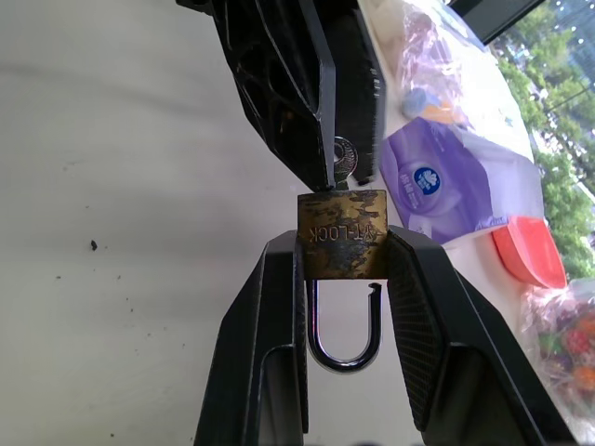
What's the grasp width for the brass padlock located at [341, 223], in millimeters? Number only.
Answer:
23
